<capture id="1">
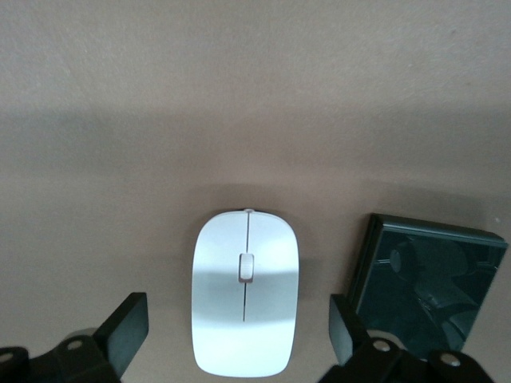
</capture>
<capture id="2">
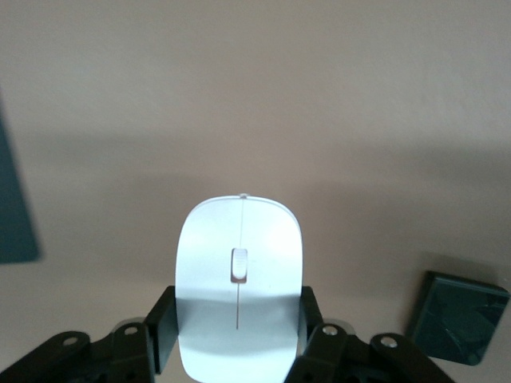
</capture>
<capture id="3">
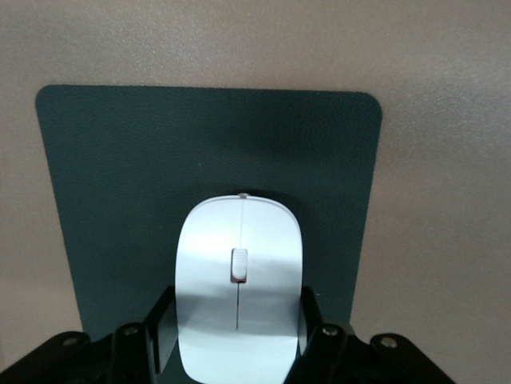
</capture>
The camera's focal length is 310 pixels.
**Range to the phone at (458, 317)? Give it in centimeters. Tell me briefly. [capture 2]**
The phone at (458, 317) sits 29.4 centimeters from the camera.

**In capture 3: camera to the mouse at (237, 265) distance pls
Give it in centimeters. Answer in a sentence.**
In camera coordinates, the mouse at (237, 265) has a depth of 13.5 centimeters.

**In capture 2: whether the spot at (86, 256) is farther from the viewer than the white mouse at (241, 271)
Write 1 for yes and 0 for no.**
1

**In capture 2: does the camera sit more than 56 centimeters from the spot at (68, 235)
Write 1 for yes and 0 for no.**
0

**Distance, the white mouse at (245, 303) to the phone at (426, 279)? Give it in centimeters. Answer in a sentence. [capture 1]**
The segment joining the white mouse at (245, 303) and the phone at (426, 279) has a length of 10.2 centimeters.

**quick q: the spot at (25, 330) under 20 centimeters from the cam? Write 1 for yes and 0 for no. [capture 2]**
0

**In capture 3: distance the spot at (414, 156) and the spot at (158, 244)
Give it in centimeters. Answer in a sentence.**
The distance of the spot at (414, 156) from the spot at (158, 244) is about 13.7 centimeters.

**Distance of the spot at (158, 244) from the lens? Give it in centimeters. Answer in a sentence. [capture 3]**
The spot at (158, 244) has a depth from the camera of 16.8 centimeters.

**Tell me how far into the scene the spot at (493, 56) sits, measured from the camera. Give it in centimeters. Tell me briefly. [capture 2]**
The spot at (493, 56) is at a depth of 25.3 centimeters.

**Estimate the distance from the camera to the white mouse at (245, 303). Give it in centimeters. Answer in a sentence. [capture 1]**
The white mouse at (245, 303) is at a depth of 16.0 centimeters.

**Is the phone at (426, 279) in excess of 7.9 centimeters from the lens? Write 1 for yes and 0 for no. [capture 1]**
1

